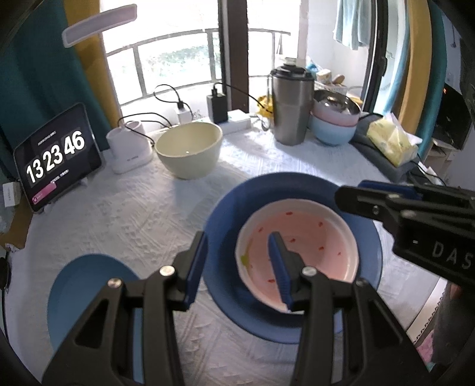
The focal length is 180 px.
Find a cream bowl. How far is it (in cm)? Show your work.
Location: (198, 157)
Edge pixels: (159, 158), (221, 143)
Apparent span = sqrt((221 - 159)^2 + (158 - 143)^2) = 64 px
Physical span: about 10.1 cm
Distance = focal length * physical span / apparent span = 180 * 10.1 / 64 = 28.4 cm
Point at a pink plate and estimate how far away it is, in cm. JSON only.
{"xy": [312, 231], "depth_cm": 19.8}
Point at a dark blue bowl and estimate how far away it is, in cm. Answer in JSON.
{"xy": [319, 189], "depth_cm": 19.0}
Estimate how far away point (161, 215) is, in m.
0.262
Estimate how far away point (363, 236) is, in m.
0.146
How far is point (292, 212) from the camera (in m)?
0.198
